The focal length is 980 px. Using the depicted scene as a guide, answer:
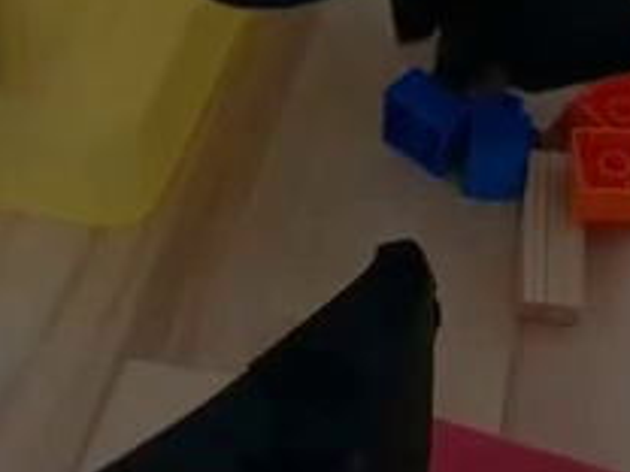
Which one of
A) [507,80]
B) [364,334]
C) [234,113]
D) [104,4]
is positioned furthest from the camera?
[104,4]

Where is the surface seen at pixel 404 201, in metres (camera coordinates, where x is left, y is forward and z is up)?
(-0.038, 0.404, 0.015)

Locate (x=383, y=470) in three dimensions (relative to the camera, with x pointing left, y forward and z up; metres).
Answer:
(-0.005, 0.075, -0.017)

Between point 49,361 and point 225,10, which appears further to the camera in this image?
point 225,10

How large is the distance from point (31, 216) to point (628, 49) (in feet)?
0.778

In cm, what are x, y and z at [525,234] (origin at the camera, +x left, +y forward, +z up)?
(-8.2, 37.8, 0.1)

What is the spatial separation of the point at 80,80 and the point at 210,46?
6.1 cm

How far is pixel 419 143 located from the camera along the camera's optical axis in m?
0.402

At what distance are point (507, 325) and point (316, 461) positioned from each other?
0.317m

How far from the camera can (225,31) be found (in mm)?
442

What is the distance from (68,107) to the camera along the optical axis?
1.428 feet

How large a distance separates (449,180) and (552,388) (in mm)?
100

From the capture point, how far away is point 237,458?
0.211 feet

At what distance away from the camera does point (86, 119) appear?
0.431m

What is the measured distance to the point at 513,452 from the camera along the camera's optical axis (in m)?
0.288

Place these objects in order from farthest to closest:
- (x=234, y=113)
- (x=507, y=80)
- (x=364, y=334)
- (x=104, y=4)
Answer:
(x=104, y=4), (x=234, y=113), (x=507, y=80), (x=364, y=334)

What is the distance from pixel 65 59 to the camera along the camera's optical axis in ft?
1.477

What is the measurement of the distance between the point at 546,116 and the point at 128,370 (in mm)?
195

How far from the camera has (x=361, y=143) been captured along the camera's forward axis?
421mm

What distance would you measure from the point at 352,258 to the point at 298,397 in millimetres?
319

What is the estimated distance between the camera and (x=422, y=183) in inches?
16.11

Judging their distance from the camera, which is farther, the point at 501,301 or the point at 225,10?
the point at 225,10

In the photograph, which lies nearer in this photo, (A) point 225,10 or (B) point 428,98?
(B) point 428,98
